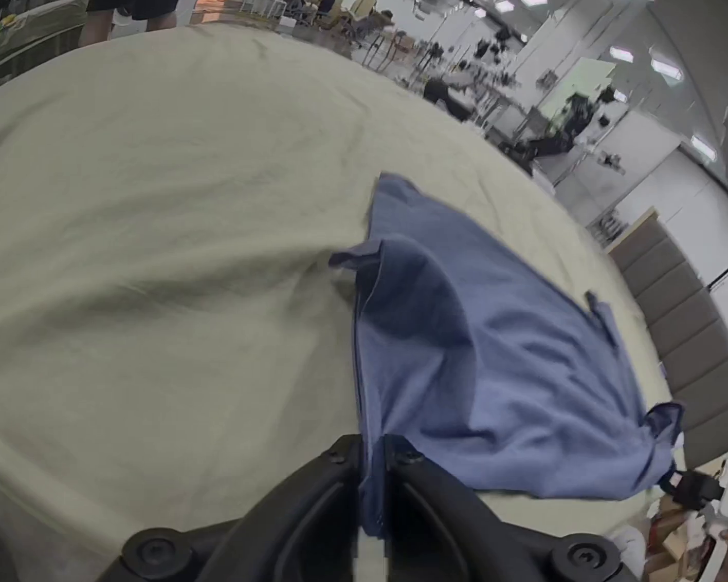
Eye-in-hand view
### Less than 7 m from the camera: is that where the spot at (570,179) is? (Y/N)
Y

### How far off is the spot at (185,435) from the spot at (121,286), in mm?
around 81 mm

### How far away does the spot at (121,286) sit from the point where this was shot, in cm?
around 11.5 cm

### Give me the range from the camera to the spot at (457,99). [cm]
around 322.9 cm

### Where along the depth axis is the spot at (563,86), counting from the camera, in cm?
around 294.2 cm

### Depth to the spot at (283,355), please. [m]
around 0.130 m

